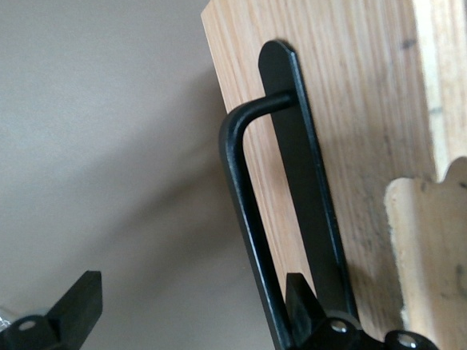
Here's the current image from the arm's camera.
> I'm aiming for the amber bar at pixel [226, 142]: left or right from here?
amber bar not visible
> Where in the image can you see the handle bar?
[247, 207]
